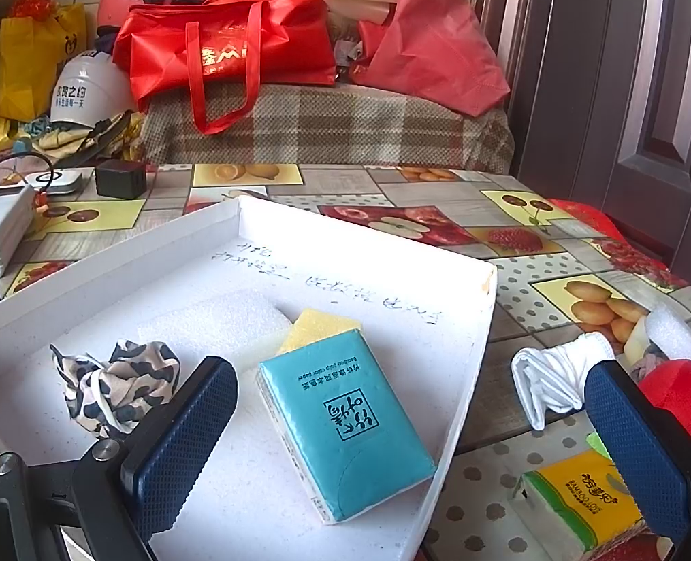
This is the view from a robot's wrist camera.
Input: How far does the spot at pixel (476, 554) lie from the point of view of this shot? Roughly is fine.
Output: 6 in
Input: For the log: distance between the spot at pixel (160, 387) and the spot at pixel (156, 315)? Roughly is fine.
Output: 4 in
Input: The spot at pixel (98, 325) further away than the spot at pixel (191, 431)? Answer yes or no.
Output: Yes
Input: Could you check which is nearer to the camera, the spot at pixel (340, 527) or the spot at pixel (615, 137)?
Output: The spot at pixel (340, 527)
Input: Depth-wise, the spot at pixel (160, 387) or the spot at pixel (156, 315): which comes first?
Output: The spot at pixel (160, 387)
